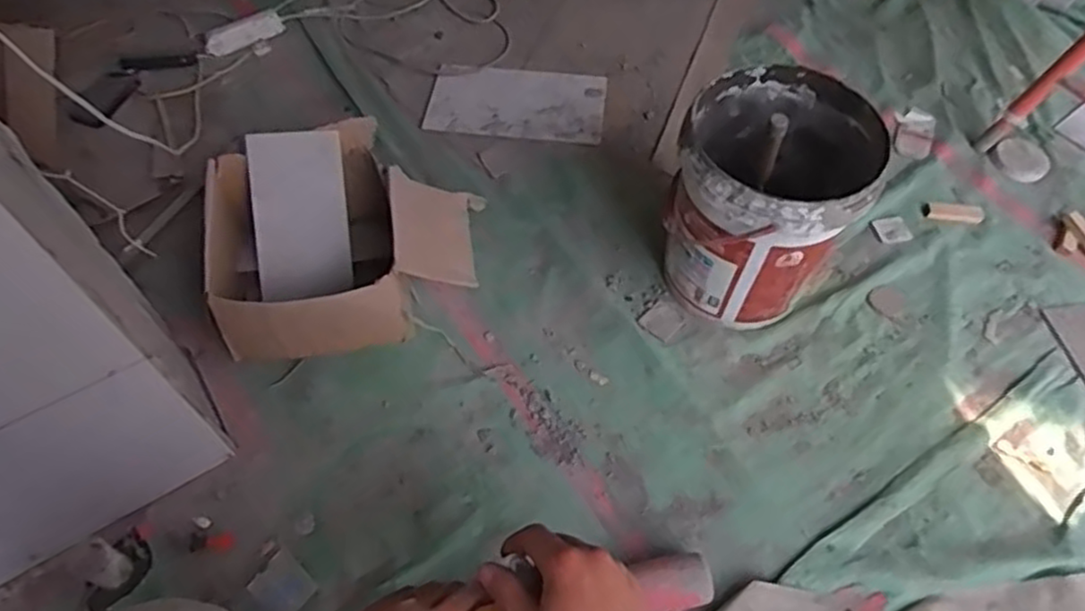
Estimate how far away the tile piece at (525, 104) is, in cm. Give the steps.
Edges: (430, 96), (604, 111)
True size: about 39.6 cm
Size in pixels = sqrt((604 - 430)^2 + (111 - 96)^2) = 175 px
Focal length: about 700 px
Distance from the camera = focal length * true size / size in pixels = 700 * 39.6 / 175 = 158.4 cm
